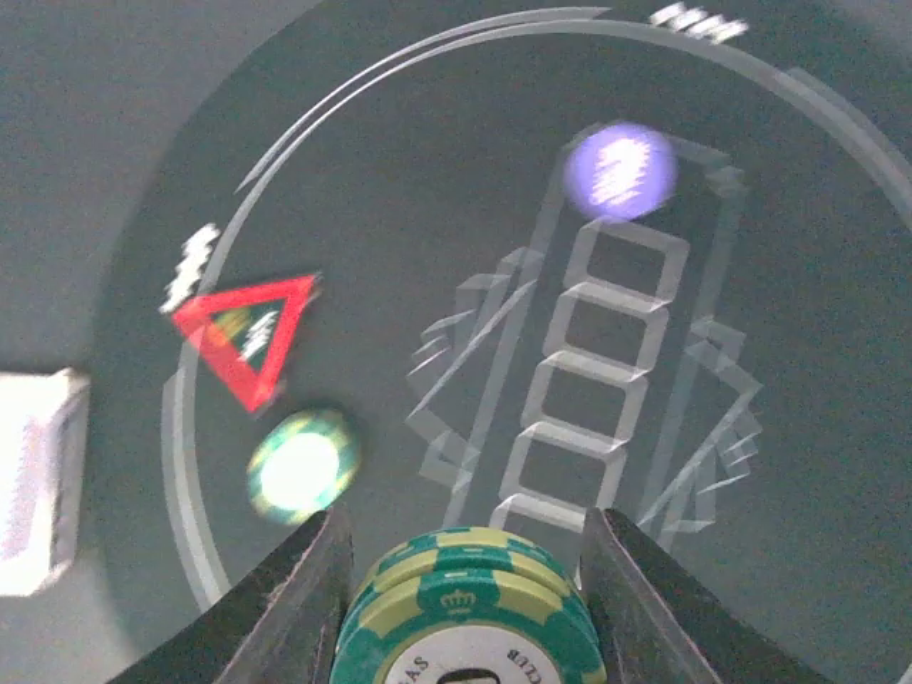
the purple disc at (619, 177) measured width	55 mm
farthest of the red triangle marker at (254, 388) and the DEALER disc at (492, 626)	the red triangle marker
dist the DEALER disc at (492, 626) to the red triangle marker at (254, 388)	210 mm
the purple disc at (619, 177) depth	274 mm
